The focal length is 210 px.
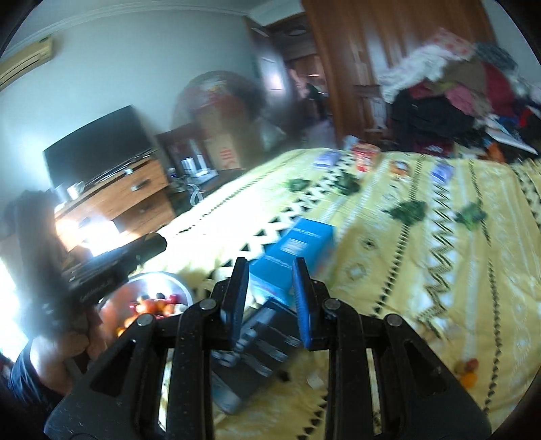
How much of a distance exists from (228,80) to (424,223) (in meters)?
2.051

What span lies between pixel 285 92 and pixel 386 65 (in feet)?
4.753

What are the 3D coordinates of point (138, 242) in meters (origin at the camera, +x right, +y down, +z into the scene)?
(-0.130, 0.028, 0.181)

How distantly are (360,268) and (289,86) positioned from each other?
281.4 cm

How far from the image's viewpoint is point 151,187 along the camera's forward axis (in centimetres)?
111.6

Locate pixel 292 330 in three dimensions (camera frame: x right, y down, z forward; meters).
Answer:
(0.037, 0.169, 0.271)

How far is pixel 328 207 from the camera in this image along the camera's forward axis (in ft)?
2.339

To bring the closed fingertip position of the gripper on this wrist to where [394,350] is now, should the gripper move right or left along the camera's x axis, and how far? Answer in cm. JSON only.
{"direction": "right", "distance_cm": 4.3}

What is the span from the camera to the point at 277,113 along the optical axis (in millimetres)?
2234

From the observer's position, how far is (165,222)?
135.6cm

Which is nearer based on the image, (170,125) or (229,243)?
(229,243)

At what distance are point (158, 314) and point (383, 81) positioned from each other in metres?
1.716

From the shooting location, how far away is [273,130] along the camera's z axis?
202.1 cm

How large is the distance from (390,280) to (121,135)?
5.841 feet

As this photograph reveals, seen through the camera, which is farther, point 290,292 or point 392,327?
point 290,292

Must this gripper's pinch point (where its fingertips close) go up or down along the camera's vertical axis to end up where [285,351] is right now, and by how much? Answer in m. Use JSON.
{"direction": "down", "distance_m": 0.152}

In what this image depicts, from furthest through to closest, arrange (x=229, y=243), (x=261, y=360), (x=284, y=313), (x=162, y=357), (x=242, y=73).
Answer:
(x=242, y=73) > (x=229, y=243) > (x=284, y=313) > (x=261, y=360) > (x=162, y=357)

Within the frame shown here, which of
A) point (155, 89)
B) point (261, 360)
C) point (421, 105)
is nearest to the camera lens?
point (261, 360)

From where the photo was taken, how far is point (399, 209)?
1.841 feet

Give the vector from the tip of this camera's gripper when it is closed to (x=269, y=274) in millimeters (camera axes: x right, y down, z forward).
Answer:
(3, 57, 192)

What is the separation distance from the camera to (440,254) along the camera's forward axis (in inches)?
15.78

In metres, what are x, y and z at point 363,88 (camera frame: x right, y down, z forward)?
(0.878, -1.160, 1.487)

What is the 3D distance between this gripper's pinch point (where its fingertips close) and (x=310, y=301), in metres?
0.049

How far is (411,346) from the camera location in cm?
5.1

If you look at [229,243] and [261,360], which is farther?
[229,243]

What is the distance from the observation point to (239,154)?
1723 mm

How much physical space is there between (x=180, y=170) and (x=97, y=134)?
80.8cm
